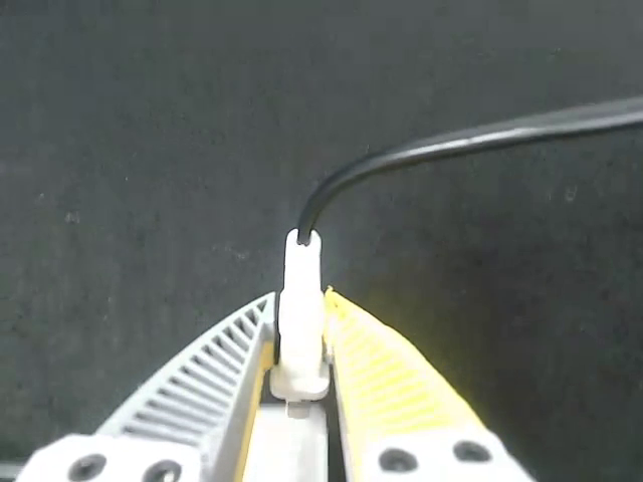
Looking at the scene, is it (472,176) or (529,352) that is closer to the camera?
(529,352)

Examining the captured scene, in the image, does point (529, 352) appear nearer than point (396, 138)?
Yes

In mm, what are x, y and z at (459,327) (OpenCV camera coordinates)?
(58, 36, 177)

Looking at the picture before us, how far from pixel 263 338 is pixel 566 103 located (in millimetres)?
212

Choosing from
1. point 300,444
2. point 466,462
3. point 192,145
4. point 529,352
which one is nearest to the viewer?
point 466,462

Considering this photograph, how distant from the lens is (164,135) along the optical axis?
0.21 m

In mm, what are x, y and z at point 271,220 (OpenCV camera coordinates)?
(-16, -6, 194)

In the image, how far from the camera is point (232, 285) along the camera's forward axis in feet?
0.59

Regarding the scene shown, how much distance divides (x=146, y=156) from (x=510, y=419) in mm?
182

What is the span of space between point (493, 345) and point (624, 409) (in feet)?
0.17

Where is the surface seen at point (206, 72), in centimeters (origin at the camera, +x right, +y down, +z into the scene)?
(-5.2, -8.2, 23.1)

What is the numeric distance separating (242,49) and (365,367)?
0.20 metres

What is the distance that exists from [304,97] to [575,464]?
188 mm

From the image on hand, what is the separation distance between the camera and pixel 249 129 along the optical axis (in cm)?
21.6

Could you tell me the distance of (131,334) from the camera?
0.17 meters

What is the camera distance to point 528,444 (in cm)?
16.0

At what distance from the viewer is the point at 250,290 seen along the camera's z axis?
179 mm

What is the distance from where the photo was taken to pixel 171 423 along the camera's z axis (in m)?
0.08

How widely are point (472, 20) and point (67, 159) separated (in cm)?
22.7

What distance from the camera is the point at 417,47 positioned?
0.817 ft

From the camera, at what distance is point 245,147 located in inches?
8.31

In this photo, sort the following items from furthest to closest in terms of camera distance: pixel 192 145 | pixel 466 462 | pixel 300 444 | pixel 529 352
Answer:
pixel 192 145 > pixel 529 352 > pixel 300 444 > pixel 466 462
